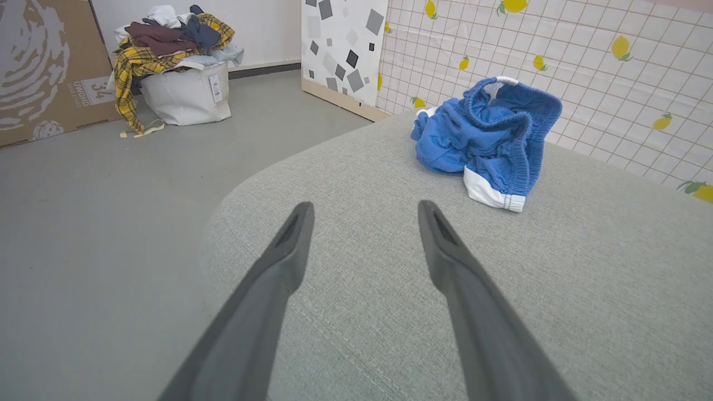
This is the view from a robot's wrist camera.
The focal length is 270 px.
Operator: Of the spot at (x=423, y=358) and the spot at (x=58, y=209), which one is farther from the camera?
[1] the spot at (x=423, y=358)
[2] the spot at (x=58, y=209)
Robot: 2
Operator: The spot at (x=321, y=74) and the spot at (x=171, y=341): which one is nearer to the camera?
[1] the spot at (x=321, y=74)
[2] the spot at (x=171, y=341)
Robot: 2
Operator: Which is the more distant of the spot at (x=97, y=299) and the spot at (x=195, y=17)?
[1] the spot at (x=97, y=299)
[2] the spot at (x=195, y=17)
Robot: 2
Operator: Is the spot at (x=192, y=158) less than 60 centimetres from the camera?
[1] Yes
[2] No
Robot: 2
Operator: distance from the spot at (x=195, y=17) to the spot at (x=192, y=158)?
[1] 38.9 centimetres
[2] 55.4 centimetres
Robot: 2
